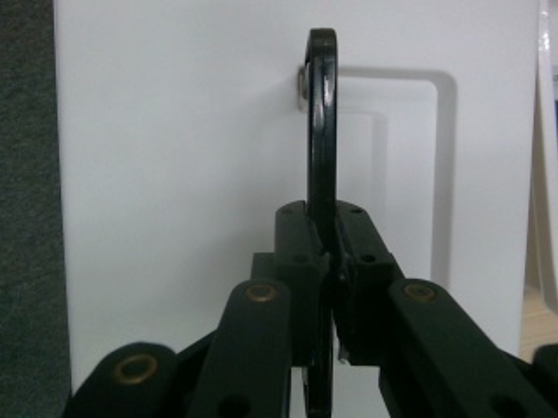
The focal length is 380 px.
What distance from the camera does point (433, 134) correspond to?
179 millimetres

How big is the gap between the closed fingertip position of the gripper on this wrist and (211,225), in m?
0.07

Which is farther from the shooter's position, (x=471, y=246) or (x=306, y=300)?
(x=471, y=246)

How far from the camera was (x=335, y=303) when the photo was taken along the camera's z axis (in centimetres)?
8.9

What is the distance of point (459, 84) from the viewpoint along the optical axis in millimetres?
177

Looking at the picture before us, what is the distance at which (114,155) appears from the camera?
0.538ft

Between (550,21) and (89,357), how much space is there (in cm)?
41.6

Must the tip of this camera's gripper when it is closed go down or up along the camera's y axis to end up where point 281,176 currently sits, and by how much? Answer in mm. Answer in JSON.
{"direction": "up", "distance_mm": 22}

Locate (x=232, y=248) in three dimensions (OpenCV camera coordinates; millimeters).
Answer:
(-21, 18, 174)

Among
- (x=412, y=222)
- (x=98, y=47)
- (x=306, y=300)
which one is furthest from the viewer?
(x=412, y=222)

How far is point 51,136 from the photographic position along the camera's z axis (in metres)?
0.91

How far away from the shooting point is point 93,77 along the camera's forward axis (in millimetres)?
159

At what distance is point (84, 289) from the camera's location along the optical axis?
169 mm

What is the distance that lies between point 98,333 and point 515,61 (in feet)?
0.76

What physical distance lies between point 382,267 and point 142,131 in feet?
0.41

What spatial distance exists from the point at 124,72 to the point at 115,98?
12 millimetres

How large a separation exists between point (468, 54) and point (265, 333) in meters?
0.17

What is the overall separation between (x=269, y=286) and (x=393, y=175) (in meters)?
0.12

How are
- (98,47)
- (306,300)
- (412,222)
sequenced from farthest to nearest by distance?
(412,222), (98,47), (306,300)

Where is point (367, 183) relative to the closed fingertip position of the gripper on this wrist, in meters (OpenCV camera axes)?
(0.031, -0.019, 0.065)

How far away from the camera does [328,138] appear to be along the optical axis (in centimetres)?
9.1

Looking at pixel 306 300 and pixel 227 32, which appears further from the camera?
pixel 227 32

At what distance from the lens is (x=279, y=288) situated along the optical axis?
74 mm

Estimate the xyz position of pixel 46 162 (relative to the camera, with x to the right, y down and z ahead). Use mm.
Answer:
(-559, -111, 909)

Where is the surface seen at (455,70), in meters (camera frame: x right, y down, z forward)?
(0.083, -0.065, 0.176)

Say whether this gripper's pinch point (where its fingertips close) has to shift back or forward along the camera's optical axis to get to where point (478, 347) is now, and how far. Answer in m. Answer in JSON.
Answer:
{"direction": "back", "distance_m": 0.055}

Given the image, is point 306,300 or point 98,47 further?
point 98,47
